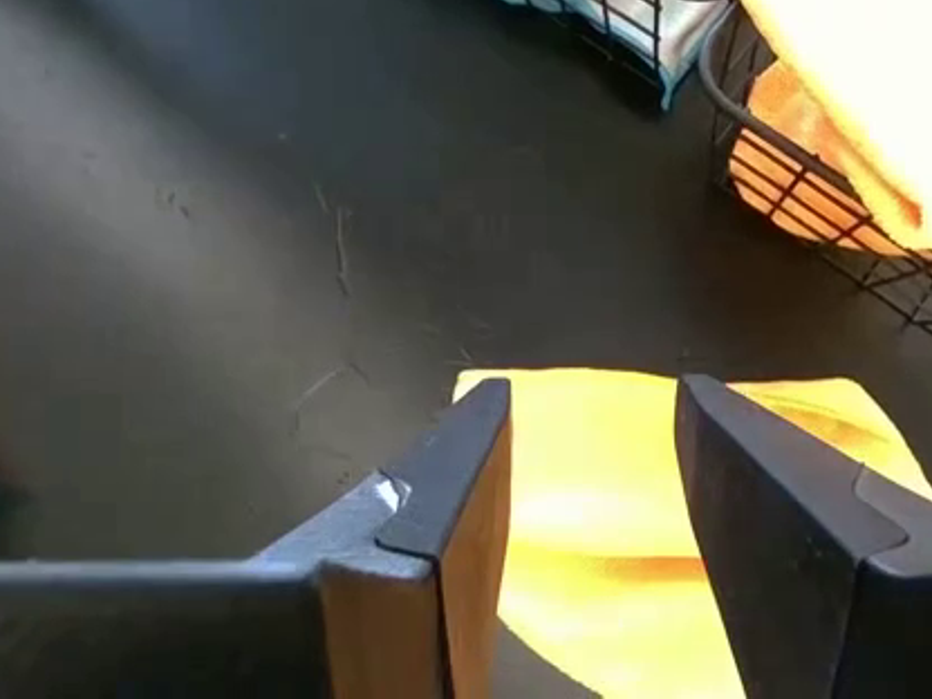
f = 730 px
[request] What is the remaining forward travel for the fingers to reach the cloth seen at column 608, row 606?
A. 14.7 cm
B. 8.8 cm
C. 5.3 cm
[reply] A
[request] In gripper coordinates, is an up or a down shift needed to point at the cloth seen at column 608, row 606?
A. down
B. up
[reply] A
